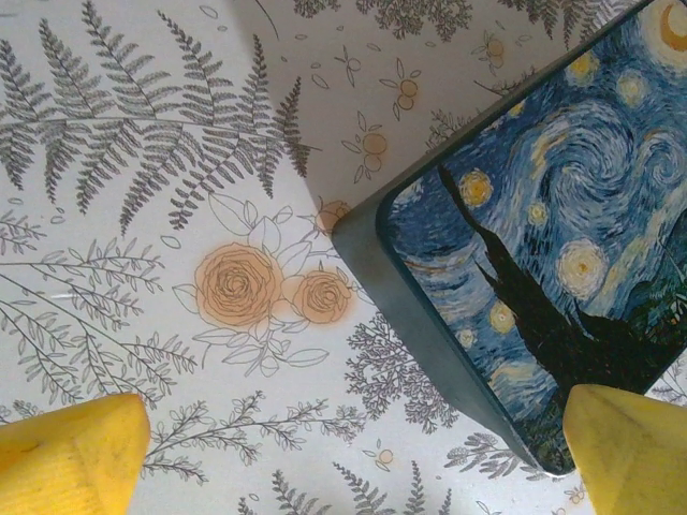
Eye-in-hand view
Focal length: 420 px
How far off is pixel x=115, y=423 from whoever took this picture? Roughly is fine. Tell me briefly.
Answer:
The range from the camera to pixel x=115, y=423 is 83 mm.
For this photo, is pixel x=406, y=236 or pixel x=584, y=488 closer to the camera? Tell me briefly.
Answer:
Depth-wise, of pixel x=406, y=236 and pixel x=584, y=488, the nearer is pixel x=406, y=236.
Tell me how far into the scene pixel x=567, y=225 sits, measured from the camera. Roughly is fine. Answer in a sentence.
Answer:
The distance between the camera and pixel x=567, y=225 comes out to 159 mm.
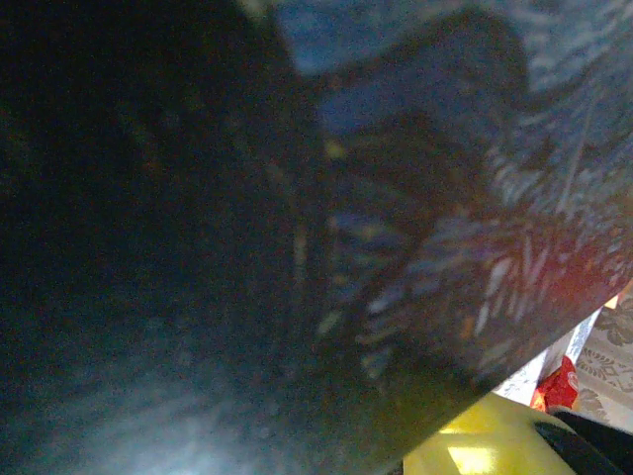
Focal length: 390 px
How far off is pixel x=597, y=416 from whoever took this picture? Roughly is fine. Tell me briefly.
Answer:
The range from the camera to pixel x=597, y=416 is 527 mm.
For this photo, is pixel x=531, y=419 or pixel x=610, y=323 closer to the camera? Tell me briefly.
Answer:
Depth-wise, of pixel x=531, y=419 and pixel x=610, y=323, the nearer is pixel x=531, y=419.
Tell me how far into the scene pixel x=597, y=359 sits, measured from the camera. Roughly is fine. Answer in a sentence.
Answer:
The distance between the camera and pixel x=597, y=359 comes out to 537 mm.
